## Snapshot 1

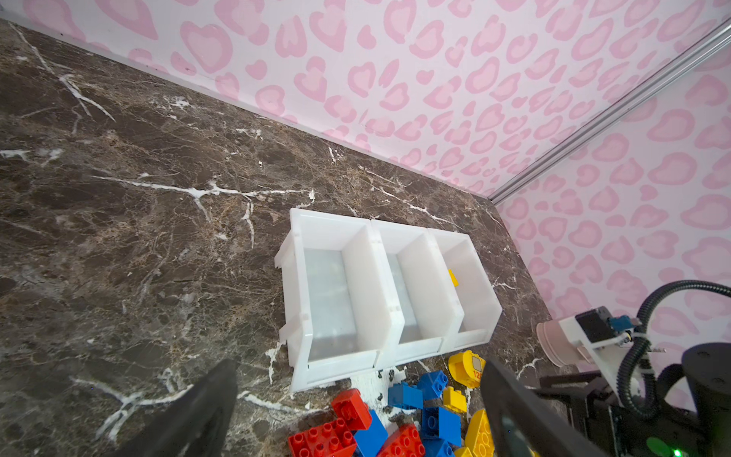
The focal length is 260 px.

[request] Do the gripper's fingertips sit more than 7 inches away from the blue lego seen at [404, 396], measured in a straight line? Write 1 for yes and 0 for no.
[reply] 1
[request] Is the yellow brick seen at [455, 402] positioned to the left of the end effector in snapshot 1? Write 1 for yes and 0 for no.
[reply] 0
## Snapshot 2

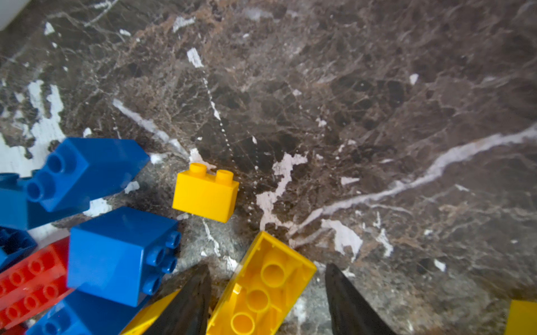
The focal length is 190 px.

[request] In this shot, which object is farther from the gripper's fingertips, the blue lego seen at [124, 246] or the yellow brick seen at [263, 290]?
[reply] The blue lego.
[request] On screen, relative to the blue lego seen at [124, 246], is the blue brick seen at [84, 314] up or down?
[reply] Down.
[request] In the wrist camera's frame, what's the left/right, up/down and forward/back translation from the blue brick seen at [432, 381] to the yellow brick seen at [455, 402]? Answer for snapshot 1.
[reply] Right by 1.6 inches; down by 1.7 inches; forward by 1.0 inches.
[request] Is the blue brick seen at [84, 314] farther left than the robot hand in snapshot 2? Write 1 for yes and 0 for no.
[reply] 1
